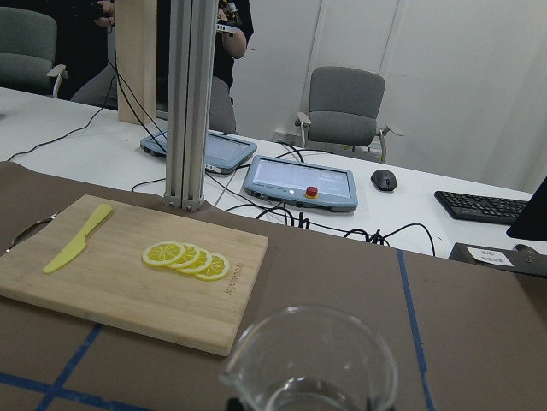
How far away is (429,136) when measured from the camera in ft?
8.314

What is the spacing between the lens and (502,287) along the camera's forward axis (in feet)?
2.191

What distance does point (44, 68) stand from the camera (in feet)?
7.638

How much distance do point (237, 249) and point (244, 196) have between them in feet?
1.345

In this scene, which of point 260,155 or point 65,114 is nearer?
point 260,155

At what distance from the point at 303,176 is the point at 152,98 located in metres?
0.628

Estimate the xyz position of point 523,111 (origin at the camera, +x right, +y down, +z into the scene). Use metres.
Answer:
(1.466, -0.544, 2.321)

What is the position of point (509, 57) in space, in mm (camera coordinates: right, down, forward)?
(1352, -840, 2262)

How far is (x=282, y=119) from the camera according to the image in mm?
2599

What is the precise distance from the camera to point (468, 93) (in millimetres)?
2383

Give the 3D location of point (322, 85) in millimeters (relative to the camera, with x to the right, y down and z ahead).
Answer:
(271, -671, 2230)

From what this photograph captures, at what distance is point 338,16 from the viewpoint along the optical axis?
7.462ft

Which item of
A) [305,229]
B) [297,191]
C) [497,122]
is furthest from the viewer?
[497,122]

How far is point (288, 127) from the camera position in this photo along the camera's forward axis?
2.618 metres

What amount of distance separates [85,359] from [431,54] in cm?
242.2

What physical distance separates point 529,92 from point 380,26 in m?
0.950

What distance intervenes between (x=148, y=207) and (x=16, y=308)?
0.265 metres

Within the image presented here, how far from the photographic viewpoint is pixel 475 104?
2.406 metres

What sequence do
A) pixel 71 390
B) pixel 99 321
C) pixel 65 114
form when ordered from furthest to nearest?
1. pixel 65 114
2. pixel 99 321
3. pixel 71 390

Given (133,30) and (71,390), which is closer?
(71,390)

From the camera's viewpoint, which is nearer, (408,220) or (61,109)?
(408,220)

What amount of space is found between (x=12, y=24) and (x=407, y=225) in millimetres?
2461

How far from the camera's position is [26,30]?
2.272m
